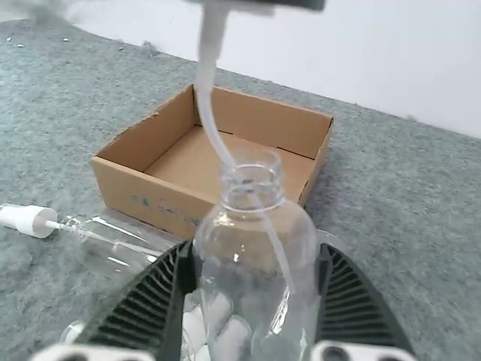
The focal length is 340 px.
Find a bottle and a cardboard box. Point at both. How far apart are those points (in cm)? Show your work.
Bottle: pixel (237, 262), depth ~ 11.9 cm
Cardboard box: pixel (158, 150), depth ~ 33.5 cm
Gap in the image plane ~ 9.7 cm
Depth gap = 33.5 - 11.9 = 21.6 cm
Total distance = sqrt(gap in the image plane**2 + depth gap**2) = sqrt(9.7**2 + 21.6**2) = 23.7 cm
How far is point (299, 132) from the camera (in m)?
0.337
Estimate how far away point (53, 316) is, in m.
0.221
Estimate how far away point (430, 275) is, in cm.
23.9
